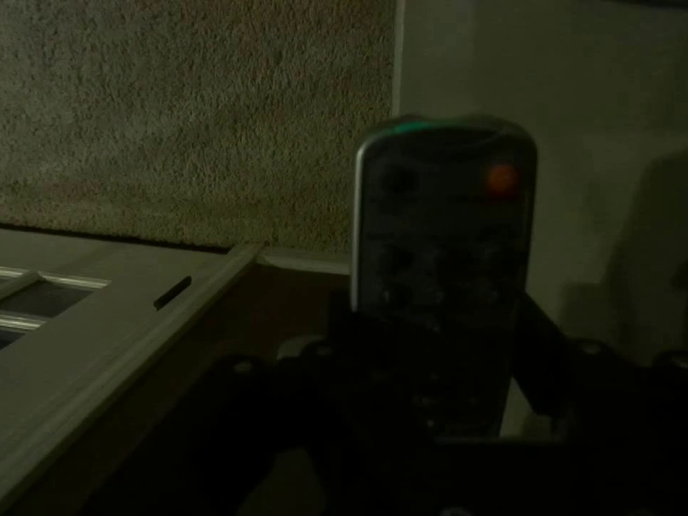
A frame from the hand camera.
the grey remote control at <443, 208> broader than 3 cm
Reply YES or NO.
YES.
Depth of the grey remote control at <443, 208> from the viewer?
5.3 in.
